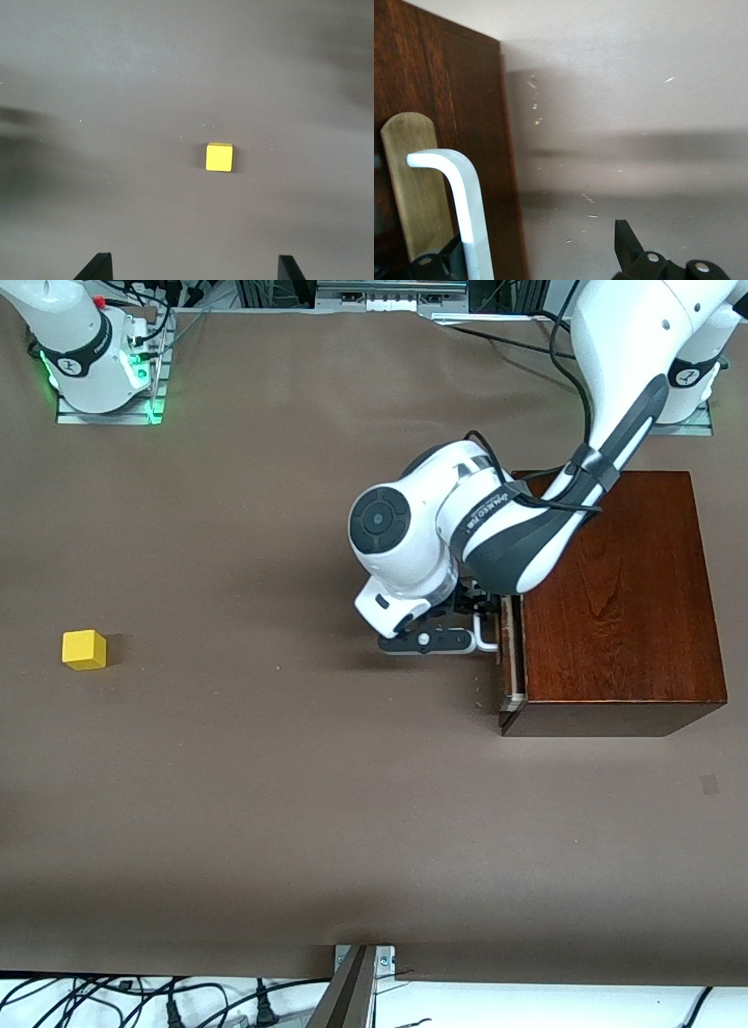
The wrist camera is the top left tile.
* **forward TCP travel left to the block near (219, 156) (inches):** 15.4
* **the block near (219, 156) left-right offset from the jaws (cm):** right by 2.0
